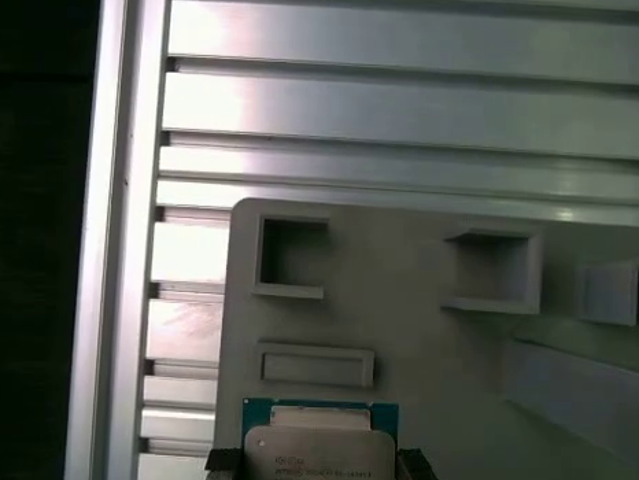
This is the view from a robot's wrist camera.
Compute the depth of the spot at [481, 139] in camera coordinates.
About 29 cm
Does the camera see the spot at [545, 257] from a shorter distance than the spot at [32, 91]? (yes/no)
Yes
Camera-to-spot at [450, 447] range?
About 27 cm
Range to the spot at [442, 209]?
About 29 cm
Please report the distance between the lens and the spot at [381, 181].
About 29 cm
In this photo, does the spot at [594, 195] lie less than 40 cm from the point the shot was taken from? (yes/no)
Yes
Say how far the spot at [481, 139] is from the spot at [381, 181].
About 6 cm
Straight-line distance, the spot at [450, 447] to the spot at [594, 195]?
About 15 cm
